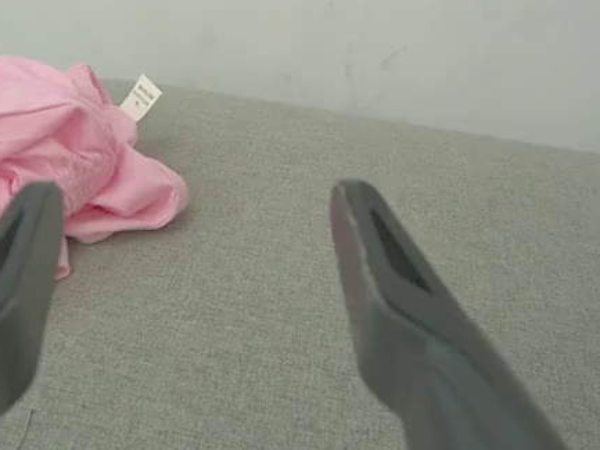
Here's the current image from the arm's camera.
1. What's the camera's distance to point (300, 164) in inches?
16.8 inches.
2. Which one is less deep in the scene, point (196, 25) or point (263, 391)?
Point (263, 391).
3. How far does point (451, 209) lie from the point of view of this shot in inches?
15.6 inches.
